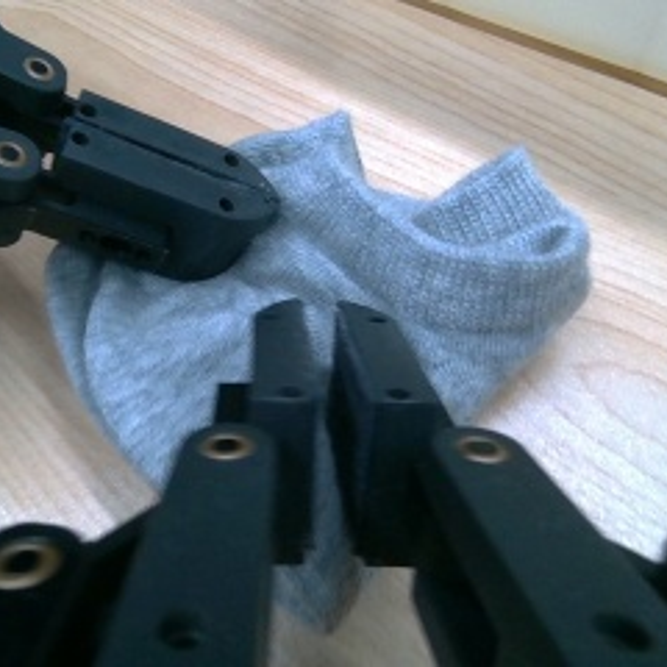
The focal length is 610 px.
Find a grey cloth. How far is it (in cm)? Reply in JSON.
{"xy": [462, 262], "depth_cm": 8.8}
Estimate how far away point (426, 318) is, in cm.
9.4
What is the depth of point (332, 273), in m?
0.101
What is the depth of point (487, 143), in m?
0.151
